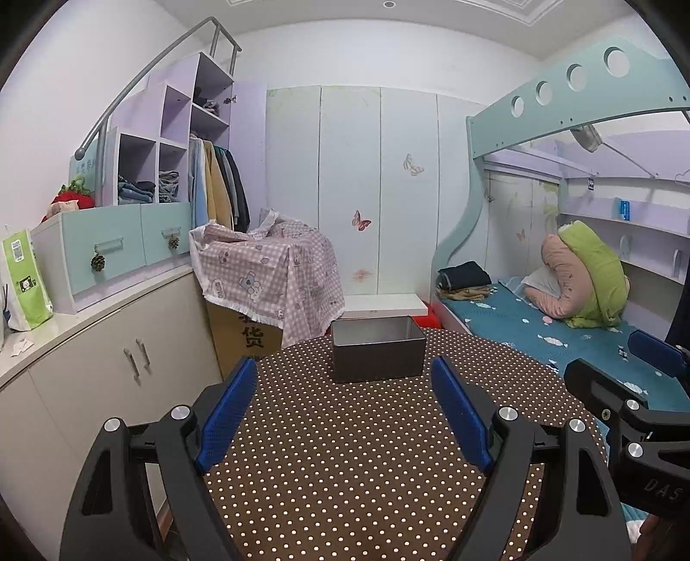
Depth comparison between point (382, 374) and point (359, 146): which is farther?

Point (359, 146) is the farther one.

Quick check: how far is point (390, 87) from point (359, 146)?

I get 0.53 meters.

dist point (382, 374) to point (334, 238)?

1.45 meters or so.

Depth reading at point (334, 238)?

Around 1.76 meters.

distance camera point (317, 436)

The depth is 0.29 meters.

Distance from point (522, 200) to point (317, 436)?

roughly 2.10 meters

Where along the depth axis is point (306, 396), counting from the camera?

Its depth is about 0.37 meters.

How far back from the lens is point (522, 200)?

1.63 meters from the camera.

